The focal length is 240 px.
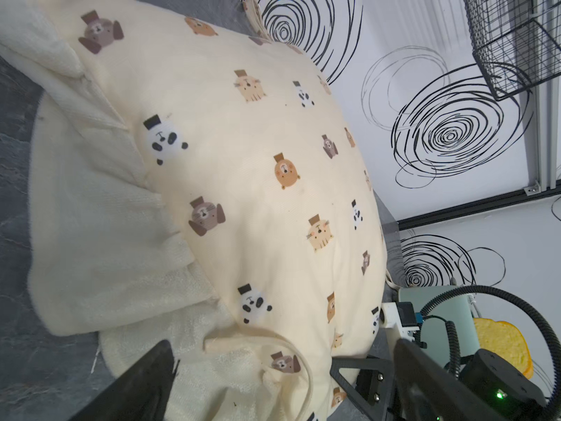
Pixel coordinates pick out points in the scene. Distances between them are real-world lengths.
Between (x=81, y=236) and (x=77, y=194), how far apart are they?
0.027 meters

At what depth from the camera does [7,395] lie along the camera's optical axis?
135 millimetres

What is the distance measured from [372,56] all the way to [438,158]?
0.355 meters

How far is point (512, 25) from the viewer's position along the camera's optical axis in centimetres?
41.7

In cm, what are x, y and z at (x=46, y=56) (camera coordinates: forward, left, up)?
(13.1, 13.0, 8.0)

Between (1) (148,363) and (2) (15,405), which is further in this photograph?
(2) (15,405)

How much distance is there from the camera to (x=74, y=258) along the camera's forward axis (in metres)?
0.159

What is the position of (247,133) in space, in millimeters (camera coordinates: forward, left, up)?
(168, 23, 52)

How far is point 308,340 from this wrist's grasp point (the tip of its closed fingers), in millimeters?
86

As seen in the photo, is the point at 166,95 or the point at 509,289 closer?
the point at 166,95

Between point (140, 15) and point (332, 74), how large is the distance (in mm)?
466

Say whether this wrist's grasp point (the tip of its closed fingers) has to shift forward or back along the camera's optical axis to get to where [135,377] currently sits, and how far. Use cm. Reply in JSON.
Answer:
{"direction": "back", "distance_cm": 2.3}

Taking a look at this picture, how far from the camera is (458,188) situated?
0.761 meters

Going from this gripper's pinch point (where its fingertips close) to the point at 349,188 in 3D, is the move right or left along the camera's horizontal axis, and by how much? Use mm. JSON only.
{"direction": "right", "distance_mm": 71}

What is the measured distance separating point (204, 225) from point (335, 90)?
52.6 cm

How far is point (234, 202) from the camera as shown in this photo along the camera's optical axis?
5.99 inches

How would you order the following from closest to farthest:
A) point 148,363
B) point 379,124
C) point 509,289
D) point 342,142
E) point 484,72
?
1. point 148,363
2. point 342,142
3. point 484,72
4. point 379,124
5. point 509,289

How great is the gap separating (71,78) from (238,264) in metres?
0.142

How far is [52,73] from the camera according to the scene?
139mm

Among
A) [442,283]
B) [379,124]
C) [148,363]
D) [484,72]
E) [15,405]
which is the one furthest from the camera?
[442,283]

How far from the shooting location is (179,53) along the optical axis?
0.157 meters

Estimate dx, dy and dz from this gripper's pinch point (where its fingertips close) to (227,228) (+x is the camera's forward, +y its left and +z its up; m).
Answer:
(0.057, 0.036, 0.040)

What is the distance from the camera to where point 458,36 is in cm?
44.8

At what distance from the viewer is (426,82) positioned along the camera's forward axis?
0.519 metres

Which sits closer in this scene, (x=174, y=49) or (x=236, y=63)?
(x=174, y=49)

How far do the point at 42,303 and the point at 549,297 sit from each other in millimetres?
1093

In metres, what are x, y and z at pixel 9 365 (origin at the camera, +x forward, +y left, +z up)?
(0.138, 0.158, -0.084)
